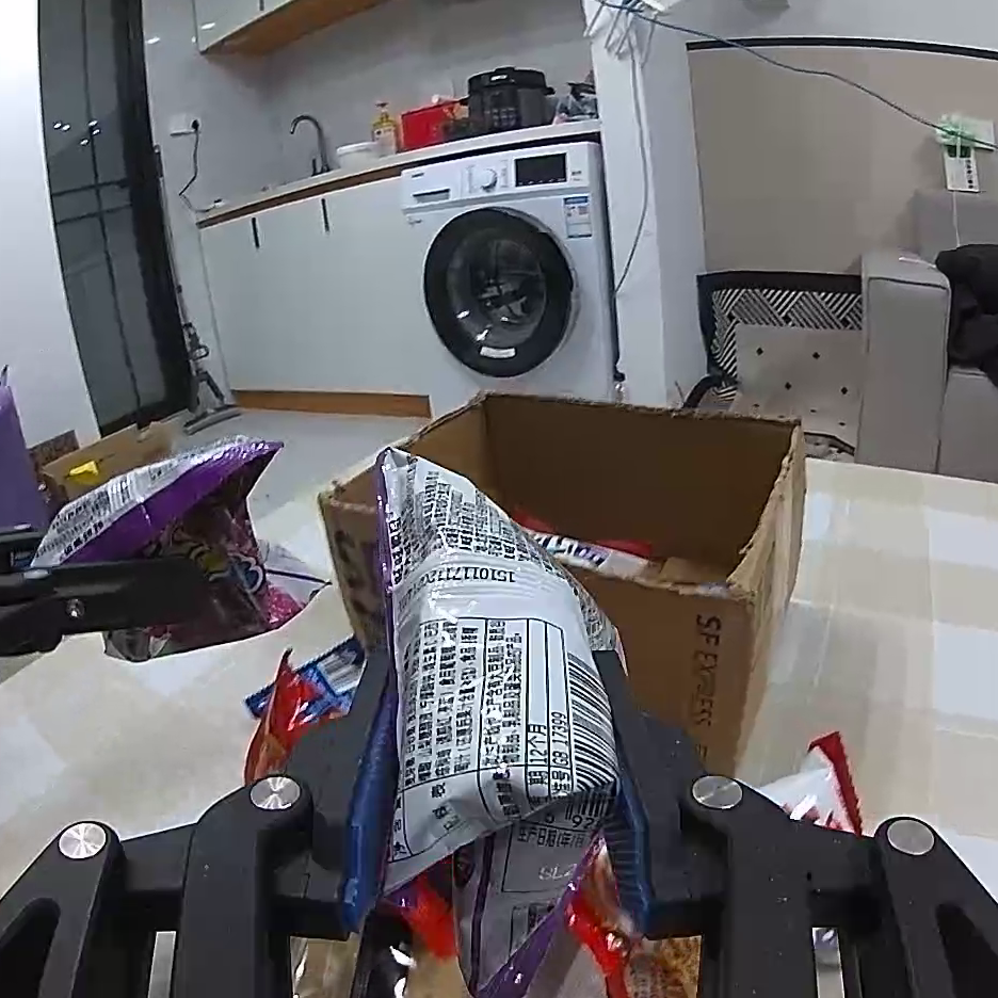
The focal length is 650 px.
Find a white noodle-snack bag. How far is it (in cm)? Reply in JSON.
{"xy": [505, 737], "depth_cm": 8.8}
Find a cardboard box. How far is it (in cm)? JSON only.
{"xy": [132, 448], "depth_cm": 151.8}
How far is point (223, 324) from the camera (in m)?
2.733
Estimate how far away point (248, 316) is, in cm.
263.1
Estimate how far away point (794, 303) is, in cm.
201.4
